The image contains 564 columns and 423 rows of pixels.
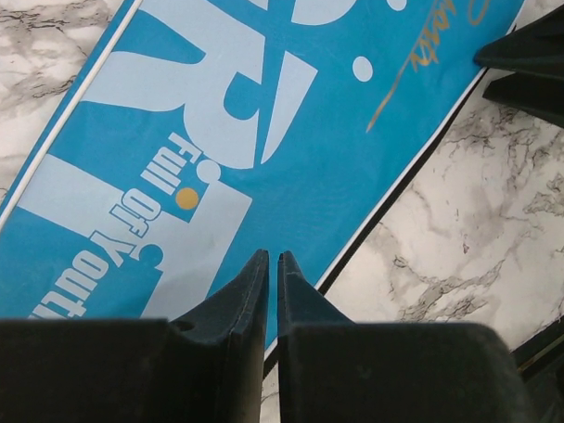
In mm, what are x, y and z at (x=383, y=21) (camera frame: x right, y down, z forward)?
(67, -126, 239)

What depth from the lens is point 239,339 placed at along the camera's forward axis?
0.068 meters

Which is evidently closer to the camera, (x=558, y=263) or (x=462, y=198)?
(x=462, y=198)

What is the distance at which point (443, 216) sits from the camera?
292mm

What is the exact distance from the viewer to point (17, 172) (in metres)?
0.189

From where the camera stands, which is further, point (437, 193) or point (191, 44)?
point (437, 193)

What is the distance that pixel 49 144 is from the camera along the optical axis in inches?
7.65

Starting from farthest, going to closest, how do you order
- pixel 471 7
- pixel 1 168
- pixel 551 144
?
pixel 551 144 → pixel 471 7 → pixel 1 168

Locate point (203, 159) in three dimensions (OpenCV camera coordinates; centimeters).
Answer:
(-4.6, -3.1, 21.5)

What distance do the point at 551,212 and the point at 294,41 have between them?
29.8cm

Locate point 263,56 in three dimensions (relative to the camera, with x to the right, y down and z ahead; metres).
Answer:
(-0.011, -0.093, 0.217)

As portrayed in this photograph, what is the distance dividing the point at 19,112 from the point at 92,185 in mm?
50

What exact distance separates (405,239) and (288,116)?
134 mm

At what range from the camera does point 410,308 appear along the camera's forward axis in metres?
0.278

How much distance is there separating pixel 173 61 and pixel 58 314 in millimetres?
153

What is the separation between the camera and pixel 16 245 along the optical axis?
187 millimetres

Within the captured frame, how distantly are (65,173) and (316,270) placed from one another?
0.155 m

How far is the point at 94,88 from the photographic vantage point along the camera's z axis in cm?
20.0

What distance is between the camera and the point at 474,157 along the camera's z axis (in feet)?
1.003

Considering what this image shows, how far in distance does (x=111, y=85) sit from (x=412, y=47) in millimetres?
194

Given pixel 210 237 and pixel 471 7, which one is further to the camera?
pixel 471 7

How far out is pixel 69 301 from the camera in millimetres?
196

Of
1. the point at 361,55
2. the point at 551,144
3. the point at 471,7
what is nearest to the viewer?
the point at 361,55
